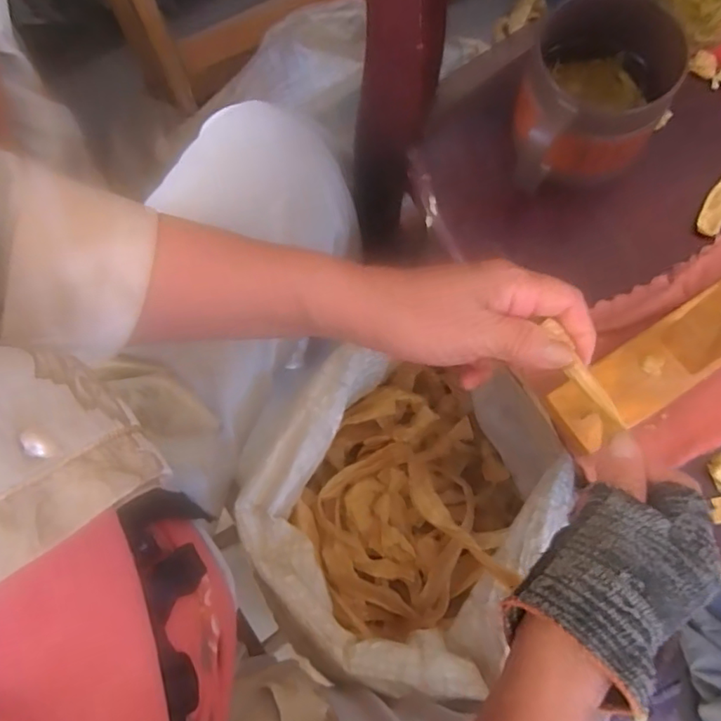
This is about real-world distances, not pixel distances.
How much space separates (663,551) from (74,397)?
248mm

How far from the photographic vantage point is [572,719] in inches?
8.74

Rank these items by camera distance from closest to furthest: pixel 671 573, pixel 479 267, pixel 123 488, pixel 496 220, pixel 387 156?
pixel 123 488, pixel 671 573, pixel 479 267, pixel 496 220, pixel 387 156

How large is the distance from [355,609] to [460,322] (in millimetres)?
347

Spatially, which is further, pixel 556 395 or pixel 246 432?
pixel 246 432

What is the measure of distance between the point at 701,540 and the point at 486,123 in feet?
1.057

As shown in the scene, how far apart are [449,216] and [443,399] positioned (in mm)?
233

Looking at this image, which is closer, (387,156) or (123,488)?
(123,488)

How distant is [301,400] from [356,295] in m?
0.168

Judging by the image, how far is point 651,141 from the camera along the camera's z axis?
0.426 m

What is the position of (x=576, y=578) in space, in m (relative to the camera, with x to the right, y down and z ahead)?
(0.094, 0.096, 0.238)

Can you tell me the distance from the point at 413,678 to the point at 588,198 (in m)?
0.361

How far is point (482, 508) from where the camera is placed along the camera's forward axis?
1.857ft

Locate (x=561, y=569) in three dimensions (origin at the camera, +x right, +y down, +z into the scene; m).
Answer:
(0.090, 0.094, 0.244)

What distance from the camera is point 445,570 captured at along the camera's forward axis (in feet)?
1.731

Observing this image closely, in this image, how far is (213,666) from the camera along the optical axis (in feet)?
1.027

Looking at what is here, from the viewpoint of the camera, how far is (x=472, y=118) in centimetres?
44.3

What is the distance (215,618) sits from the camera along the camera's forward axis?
327 mm

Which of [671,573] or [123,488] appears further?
[671,573]

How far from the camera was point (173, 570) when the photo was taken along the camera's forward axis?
0.296m

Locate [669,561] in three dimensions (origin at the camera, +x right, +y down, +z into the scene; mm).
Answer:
(133, 87, 235)

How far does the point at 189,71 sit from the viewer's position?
80.2 cm

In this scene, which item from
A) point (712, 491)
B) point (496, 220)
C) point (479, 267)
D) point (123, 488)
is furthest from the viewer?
point (496, 220)
